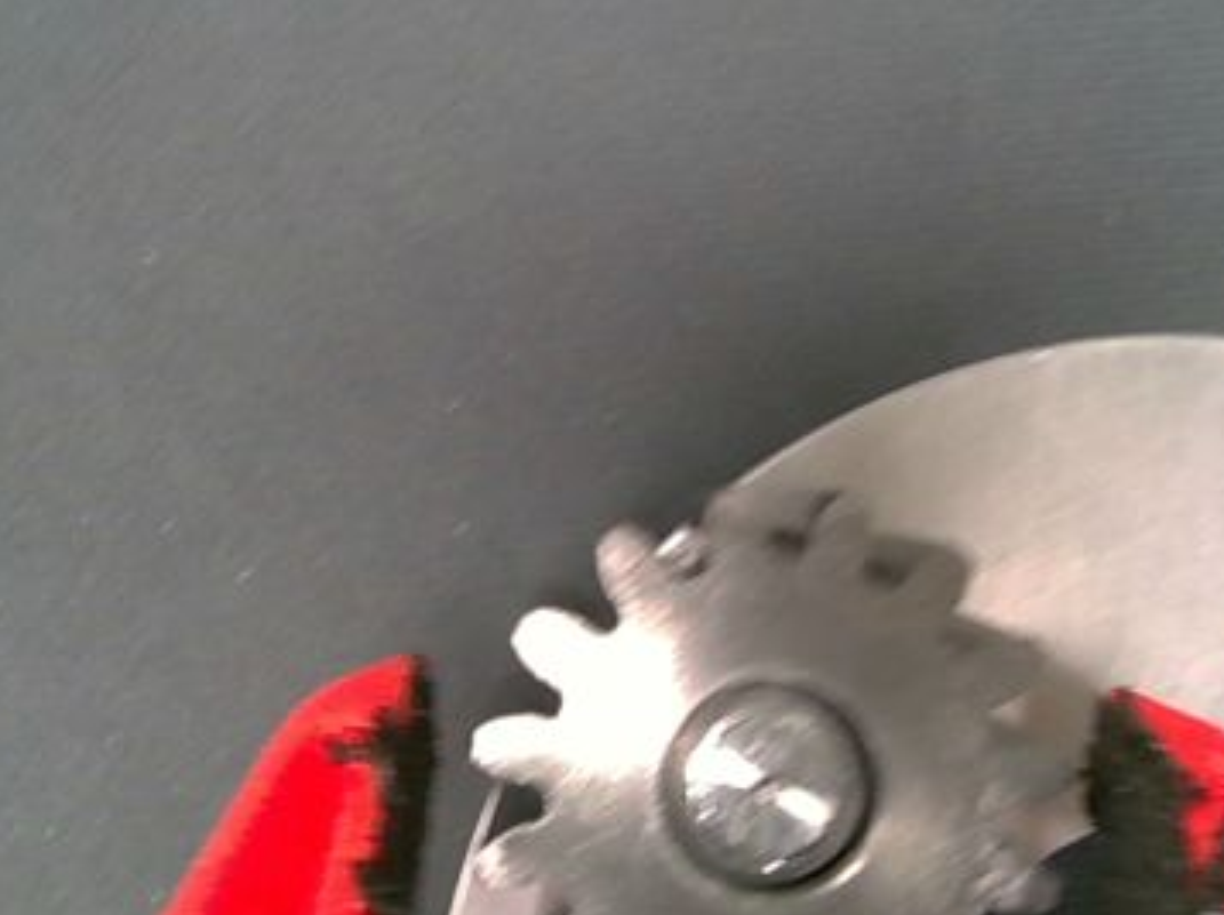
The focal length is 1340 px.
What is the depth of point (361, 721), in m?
0.079
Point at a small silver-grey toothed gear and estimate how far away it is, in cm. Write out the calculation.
Pixel: (780, 772)
Edges: (544, 797), (1068, 781)
Span in pixels = sqrt((1068 - 544)**2 + (797 - 781)**2) = 524 px
Physical span ~ 3.6 cm
Depth = focal length * physical span / span in pixels = 1340 * 3.6 / 524 = 9.2 cm
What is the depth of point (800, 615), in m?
0.094
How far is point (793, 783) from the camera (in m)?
0.090
